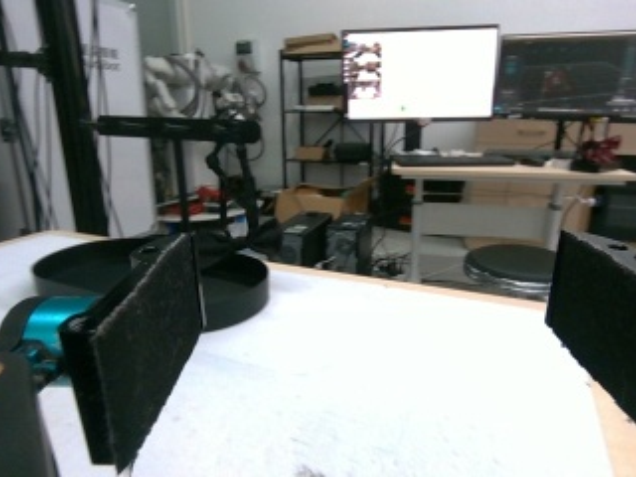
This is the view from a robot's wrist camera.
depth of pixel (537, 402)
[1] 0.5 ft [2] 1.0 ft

2

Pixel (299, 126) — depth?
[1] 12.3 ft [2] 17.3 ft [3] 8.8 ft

1

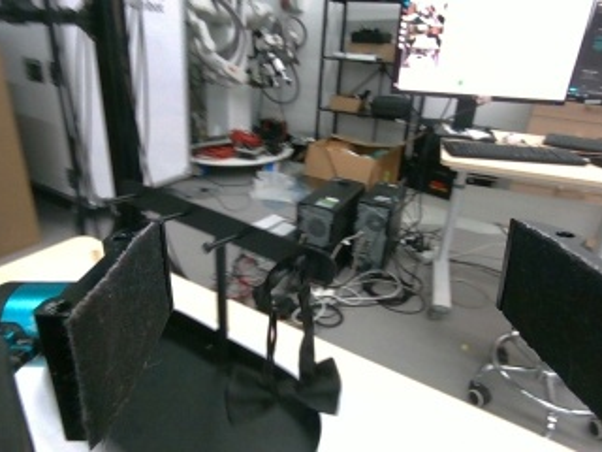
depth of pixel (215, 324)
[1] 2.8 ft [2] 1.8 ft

2

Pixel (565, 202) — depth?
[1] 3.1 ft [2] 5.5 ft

2

